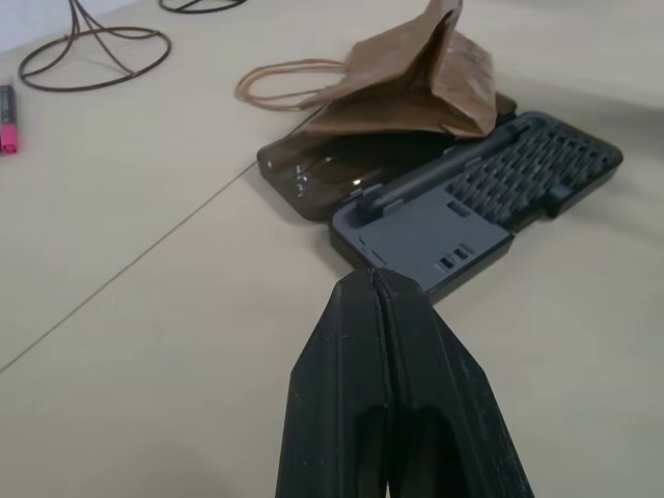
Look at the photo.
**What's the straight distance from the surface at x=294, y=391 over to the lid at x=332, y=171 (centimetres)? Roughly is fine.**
roughly 23 centimetres

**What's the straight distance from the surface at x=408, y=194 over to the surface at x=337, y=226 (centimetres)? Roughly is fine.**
roughly 5 centimetres

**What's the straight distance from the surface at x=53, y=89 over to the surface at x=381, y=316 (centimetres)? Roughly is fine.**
roughly 49 centimetres

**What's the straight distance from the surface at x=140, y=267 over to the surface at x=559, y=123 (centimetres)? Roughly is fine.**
roughly 32 centimetres

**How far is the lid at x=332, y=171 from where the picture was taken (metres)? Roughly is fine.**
The camera is 0.29 metres from the lid at x=332, y=171.

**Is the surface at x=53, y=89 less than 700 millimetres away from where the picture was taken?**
yes

